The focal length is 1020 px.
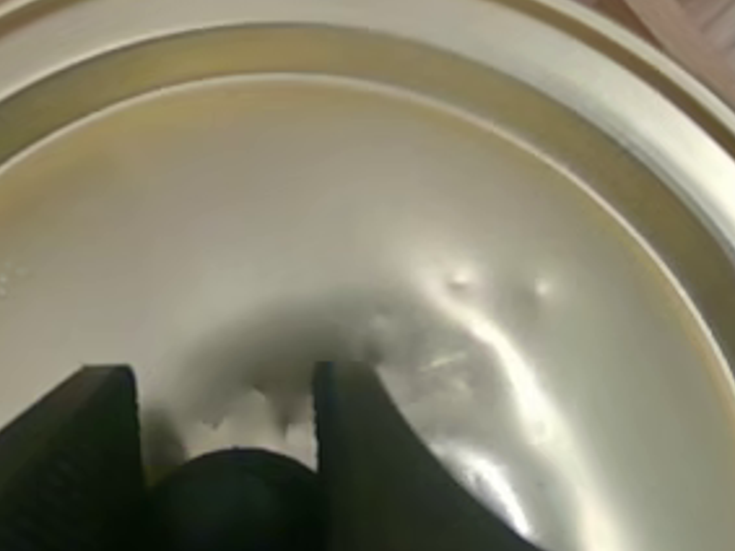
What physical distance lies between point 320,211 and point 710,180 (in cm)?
5.2

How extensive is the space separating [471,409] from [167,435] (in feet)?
0.136

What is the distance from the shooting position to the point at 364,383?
12.4 centimetres

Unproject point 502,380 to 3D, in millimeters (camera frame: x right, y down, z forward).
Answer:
(18, 14, 138)

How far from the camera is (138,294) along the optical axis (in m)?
0.142

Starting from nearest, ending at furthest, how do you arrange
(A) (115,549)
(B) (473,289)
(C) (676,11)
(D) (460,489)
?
(D) (460,489) → (A) (115,549) → (B) (473,289) → (C) (676,11)

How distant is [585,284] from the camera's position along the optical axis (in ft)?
0.449

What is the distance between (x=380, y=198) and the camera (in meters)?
0.141

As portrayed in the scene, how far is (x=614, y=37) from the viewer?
0.136m

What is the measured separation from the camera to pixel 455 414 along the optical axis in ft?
0.452

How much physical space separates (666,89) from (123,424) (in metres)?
0.083

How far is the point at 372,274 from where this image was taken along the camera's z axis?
0.461 ft

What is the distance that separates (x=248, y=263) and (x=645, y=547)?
2.51 inches

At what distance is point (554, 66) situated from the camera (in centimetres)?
13.7

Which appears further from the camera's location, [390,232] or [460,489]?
[390,232]

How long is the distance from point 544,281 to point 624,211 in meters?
0.014

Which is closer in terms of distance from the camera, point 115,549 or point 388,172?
point 115,549

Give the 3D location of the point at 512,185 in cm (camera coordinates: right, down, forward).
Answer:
(2.0, -1.3, 13.9)

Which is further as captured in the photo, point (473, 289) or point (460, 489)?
point (473, 289)

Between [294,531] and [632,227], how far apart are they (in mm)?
59

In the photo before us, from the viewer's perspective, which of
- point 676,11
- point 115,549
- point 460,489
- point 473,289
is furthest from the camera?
point 676,11

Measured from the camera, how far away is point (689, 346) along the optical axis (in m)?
0.134

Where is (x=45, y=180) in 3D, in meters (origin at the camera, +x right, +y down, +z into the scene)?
(-0.047, -0.014, 0.145)
